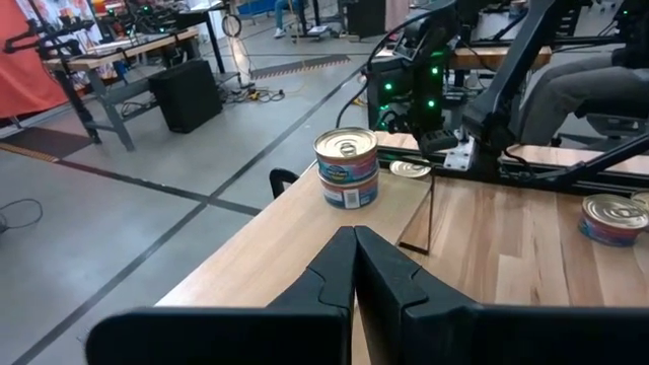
Please report the distance between the lens and pixel (217, 76).
[1] 16.3 meters [2] 31.9 meters [3] 8.3 meters [4] 4.2 meters
Answer: [4]
Which has more distance from the camera: pixel (28, 138) or pixel (418, 50)?
[1] pixel (418, 50) [2] pixel (28, 138)
Answer: [2]
Please identify which of pixel (83, 318) and pixel (83, 110) is nearest the camera.
[1] pixel (83, 110) [2] pixel (83, 318)
Answer: [2]
